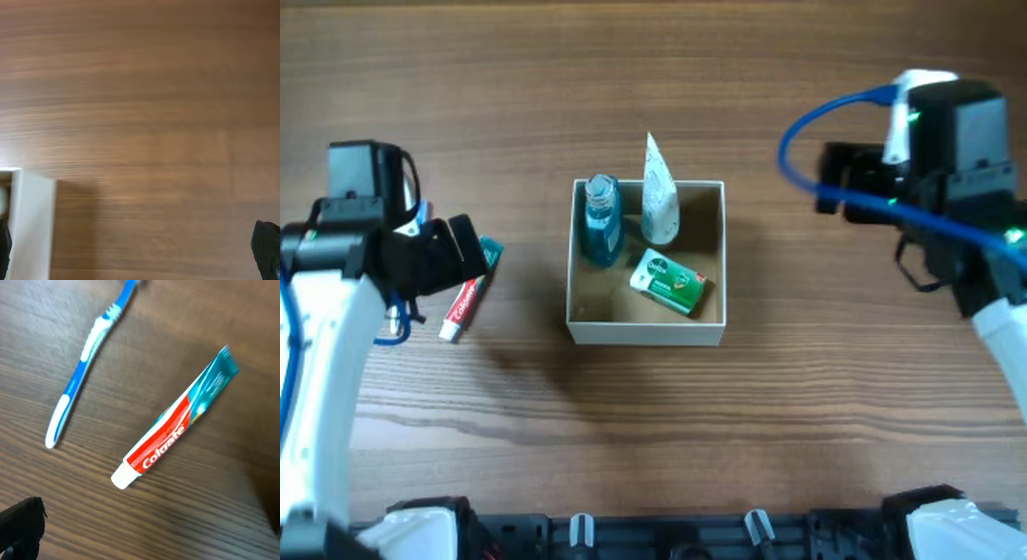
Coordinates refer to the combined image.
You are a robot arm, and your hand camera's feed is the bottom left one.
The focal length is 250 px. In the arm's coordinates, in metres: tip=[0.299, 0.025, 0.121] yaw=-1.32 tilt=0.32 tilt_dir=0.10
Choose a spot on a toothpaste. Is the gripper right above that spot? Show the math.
Toothpaste: pixel (174, 432)
Where the gripper would land: (158, 444)
Gap right in the image ~ 0.012 m
Gap up in the image ~ 0.010 m
Image right, in the arm's axes = (cos(yaw), sin(yaw)) = (cos(-1.32), sin(-1.32)) = (0.248, -0.969)
Image up, in the arm's axes = (-sin(yaw), cos(yaw)) = (0.969, 0.248)
Move = gap right * image right + gap up * image up = 0.012 * (0.248, -0.969) + 0.010 * (0.969, 0.248) = (0.013, -0.009) m
New position = tip + move = (0.299, 0.025) + (0.013, -0.009) = (0.312, 0.016) m
Length of the move = sqrt(0.013**2 + (-0.009)**2) = 0.016 m
Lined up (within 0.02 m)? 0.016 < 0.02, so yes
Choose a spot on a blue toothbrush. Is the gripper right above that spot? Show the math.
Blue toothbrush: pixel (85, 365)
Where the gripper would land: (158, 444)
Gap right in the image ~ -0.060 m
Gap up in the image ~ 0.062 m
Image right, in the arm's axes = (cos(yaw), sin(yaw)) = (cos(-1.32), sin(-1.32)) = (0.248, -0.969)
Image up, in the arm's axes = (-sin(yaw), cos(yaw)) = (0.969, 0.248)
Move = gap right * image right + gap up * image up = -0.060 * (0.248, -0.969) + 0.062 * (0.969, 0.248) = (0.045, 0.074) m
New position = tip + move = (0.299, 0.025) + (0.045, 0.074) = (0.344, 0.099) m
Length of the move = sqrt(0.045**2 + 0.074**2) = 0.087 m
Lined up (within 0.02 m)? 0.087 >= 0.02, so no
